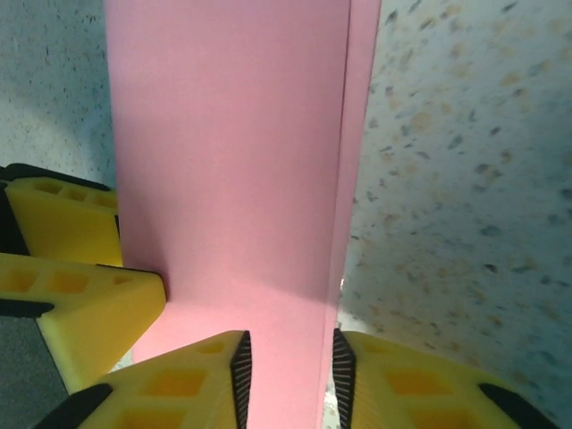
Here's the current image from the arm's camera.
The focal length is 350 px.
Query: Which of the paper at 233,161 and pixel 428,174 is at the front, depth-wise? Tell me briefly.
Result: I'd say pixel 428,174.
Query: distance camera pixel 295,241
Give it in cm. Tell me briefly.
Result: Roughly 10.3 cm from the viewpoint.
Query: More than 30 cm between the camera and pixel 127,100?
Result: No
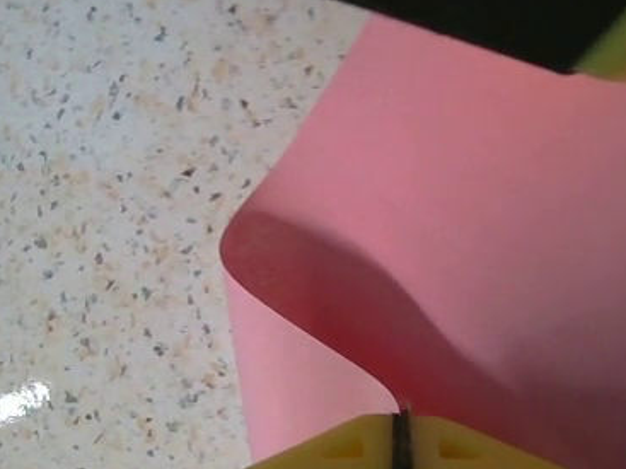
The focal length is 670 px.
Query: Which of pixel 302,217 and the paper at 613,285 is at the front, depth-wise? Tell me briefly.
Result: I'd say the paper at 613,285.
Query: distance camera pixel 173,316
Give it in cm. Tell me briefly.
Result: Roughly 14.6 cm from the viewpoint.
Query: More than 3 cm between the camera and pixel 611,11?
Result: Yes
